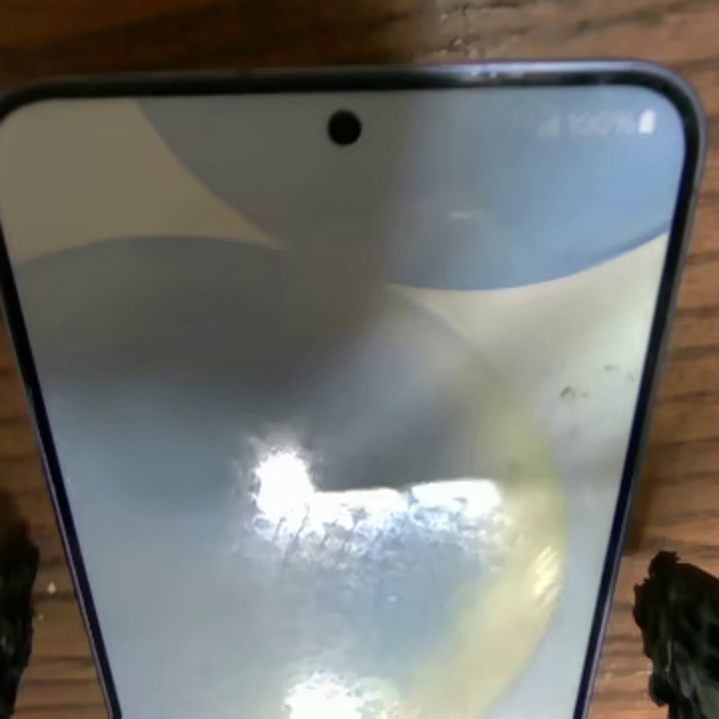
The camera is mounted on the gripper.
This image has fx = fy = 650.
The phone at x=336, y=262 closer than 3 cm to the fingertips? Answer in JSON.
Answer: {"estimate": false}
